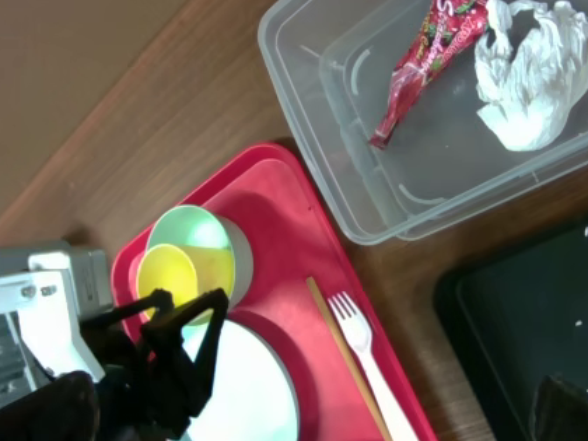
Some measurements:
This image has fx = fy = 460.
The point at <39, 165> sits 65.4 cm from the camera.
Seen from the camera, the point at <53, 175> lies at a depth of 64.4 cm.
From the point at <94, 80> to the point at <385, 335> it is 44.6 cm.
